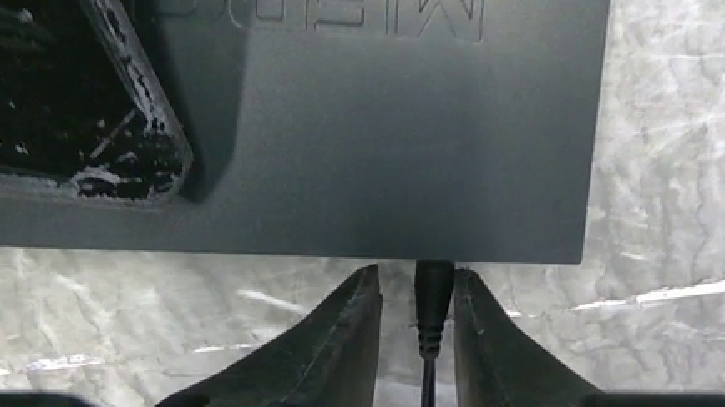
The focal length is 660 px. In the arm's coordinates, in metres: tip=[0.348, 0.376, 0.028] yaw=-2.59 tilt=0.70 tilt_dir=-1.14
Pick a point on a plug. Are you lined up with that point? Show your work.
Plug: pixel (433, 292)
Spot straight below the gripper: (413, 285)
Offset right in the picture: about 0.004 m
Offset up in the picture: about 0.001 m
Picture right, in the arm's axes = (cos(yaw), sin(yaw)) = (cos(-2.59), sin(-2.59)) = (-0.852, -0.524)
Picture up, in the arm's axes = (-sin(yaw), cos(yaw)) = (0.524, -0.852)
Move = offset right * picture right + offset up * picture up = 0.004 * (-0.852, -0.524) + 0.001 * (0.524, -0.852) = (-0.003, -0.003) m
Goal = tip + move = (0.348, 0.376) + (-0.003, -0.003) = (0.345, 0.373) m
Length of the move = sqrt((-0.003)^2 + (-0.003)^2) = 0.004 m
Lined up (within 0.02 m)? 0.004 < 0.02, so yes
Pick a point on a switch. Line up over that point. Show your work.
Switch: pixel (391, 144)
Spot straight below the gripper: (413, 285)
Offset right in the picture: about -0.005 m
Offset up in the picture: about 0.035 m
Picture right, in the arm's axes = (cos(yaw), sin(yaw)) = (cos(-2.59), sin(-2.59)) = (-0.852, -0.524)
Picture up, in the arm's axes = (-sin(yaw), cos(yaw)) = (0.524, -0.852)
Move = offset right * picture right + offset up * picture up = -0.005 * (-0.852, -0.524) + 0.035 * (0.524, -0.852) = (0.023, -0.027) m
Goal = tip + move = (0.348, 0.376) + (0.023, -0.027) = (0.371, 0.349) m
Length of the move = sqrt(0.023^2 + (-0.027)^2) = 0.035 m
Lined up before the move (within 0.02 m)? 0.035 >= 0.02, so no
